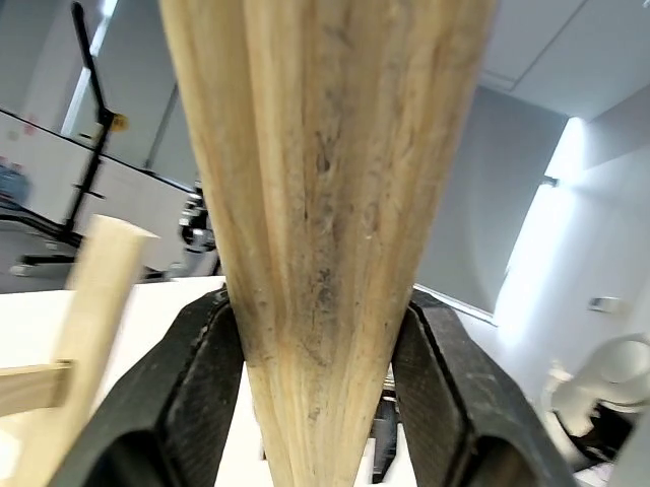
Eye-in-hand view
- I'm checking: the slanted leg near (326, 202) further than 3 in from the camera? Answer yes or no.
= No.
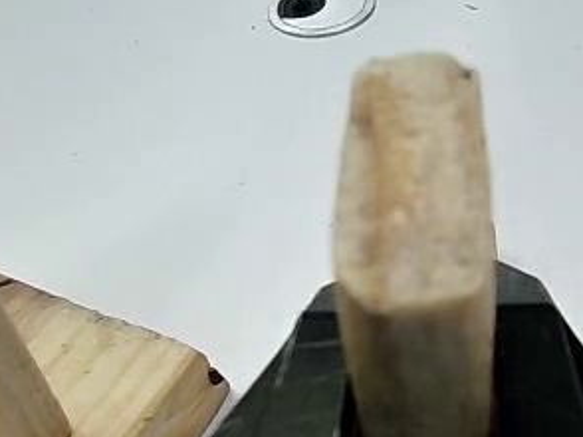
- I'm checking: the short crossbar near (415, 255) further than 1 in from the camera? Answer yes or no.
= Yes.
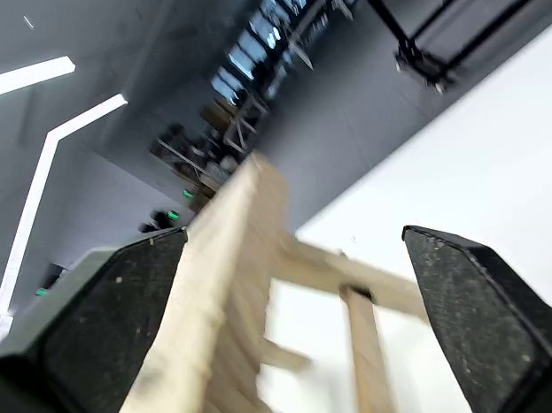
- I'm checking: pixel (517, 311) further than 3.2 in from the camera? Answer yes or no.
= No.
